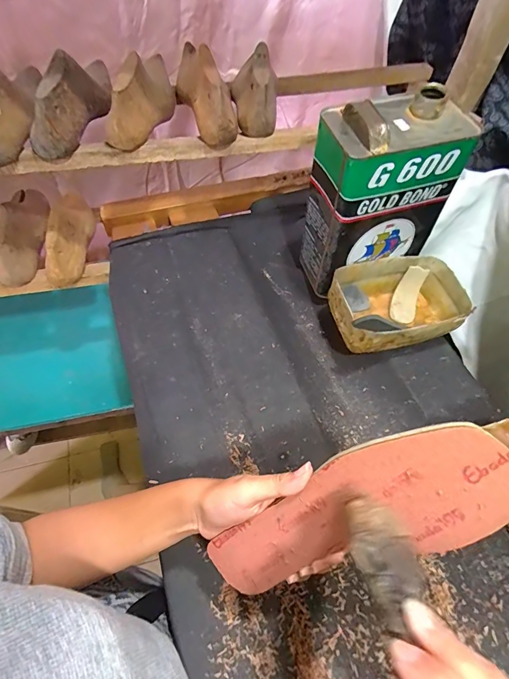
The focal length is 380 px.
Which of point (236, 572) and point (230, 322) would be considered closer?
point (236, 572)

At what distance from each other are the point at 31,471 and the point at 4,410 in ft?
2.215

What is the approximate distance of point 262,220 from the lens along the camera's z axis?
2.319 ft

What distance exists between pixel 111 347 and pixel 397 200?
661 millimetres

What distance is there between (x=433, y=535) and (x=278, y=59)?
111.0cm

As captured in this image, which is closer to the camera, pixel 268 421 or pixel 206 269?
pixel 268 421

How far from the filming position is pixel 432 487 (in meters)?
0.223

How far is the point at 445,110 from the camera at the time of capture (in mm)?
471

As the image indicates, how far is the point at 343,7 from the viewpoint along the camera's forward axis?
95.4 centimetres

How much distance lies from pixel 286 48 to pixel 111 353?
85.9 cm

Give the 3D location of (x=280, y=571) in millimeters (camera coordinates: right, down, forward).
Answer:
(20, 182, 285)

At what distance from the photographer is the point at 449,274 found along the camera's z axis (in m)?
0.566

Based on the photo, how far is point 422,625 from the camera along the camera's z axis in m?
0.147

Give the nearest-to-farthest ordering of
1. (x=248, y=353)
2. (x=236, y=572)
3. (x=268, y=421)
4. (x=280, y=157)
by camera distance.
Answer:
(x=236, y=572)
(x=268, y=421)
(x=248, y=353)
(x=280, y=157)

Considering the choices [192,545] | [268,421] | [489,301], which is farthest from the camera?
[489,301]

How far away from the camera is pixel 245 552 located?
11.53 inches

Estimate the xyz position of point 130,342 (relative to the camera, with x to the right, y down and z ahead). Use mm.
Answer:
(-180, 5, 546)

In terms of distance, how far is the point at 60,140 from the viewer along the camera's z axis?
0.471 metres

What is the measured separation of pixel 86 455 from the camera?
130.8cm

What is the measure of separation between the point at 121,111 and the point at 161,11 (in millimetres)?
562

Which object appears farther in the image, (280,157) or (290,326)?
(280,157)

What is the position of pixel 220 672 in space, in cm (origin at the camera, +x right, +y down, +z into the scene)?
(-3.2, 30.9, 33.3)

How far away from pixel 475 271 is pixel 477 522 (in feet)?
2.101
